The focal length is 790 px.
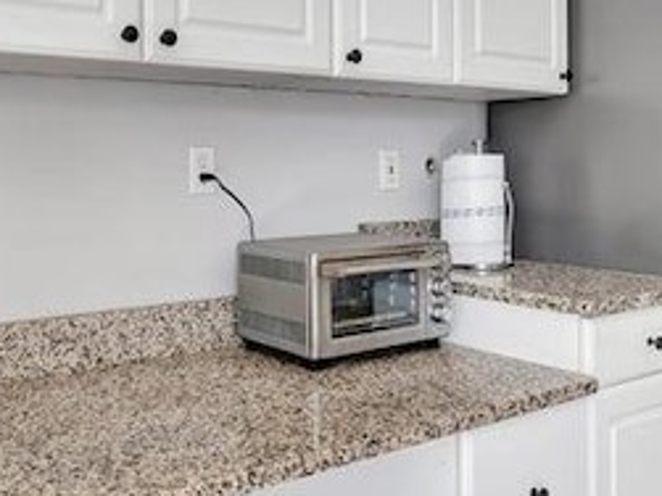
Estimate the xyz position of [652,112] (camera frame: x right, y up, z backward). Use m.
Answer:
(0.78, 0.35, -2.12)

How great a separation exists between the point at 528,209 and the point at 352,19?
0.98 metres

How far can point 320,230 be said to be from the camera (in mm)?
2056

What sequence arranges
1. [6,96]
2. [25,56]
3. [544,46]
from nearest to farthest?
1. [25,56]
2. [6,96]
3. [544,46]

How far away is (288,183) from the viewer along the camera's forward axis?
1.97 meters

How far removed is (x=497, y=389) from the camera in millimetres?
1642

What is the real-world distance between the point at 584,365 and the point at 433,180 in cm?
72

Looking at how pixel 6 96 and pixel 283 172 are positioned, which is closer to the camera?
pixel 6 96

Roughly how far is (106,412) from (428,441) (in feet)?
1.80

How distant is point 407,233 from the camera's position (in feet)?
7.37

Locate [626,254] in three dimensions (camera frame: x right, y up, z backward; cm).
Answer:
(72, 0, -220)

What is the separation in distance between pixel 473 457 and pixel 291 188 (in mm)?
757

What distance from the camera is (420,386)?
5.31ft

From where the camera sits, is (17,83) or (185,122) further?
(185,122)

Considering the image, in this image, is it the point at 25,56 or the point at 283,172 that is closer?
the point at 25,56

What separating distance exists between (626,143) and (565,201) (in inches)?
9.0

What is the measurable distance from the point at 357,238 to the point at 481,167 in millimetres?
456

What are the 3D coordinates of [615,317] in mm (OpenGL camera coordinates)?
(577, -132, -1837)

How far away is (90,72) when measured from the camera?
1486mm

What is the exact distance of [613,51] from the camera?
2.18m

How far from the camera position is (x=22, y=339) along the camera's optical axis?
4.88ft

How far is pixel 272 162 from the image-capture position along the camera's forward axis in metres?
1.92

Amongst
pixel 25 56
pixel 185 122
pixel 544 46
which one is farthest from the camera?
pixel 544 46
